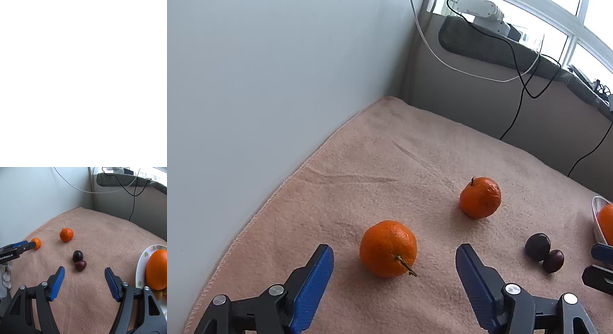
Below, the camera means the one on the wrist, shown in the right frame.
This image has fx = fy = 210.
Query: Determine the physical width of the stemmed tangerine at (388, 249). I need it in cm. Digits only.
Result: 3.6
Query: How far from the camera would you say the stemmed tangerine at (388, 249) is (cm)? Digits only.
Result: 12.3
